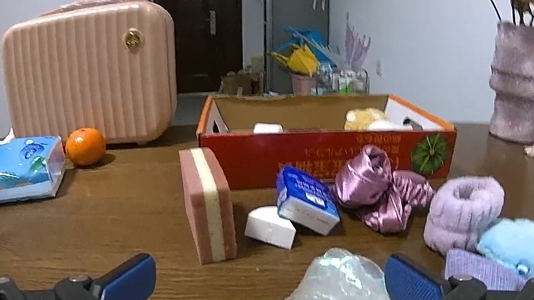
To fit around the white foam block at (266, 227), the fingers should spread 4.4 cm.
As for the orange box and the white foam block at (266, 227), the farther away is the orange box.
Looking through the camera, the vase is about 53.7 cm away.
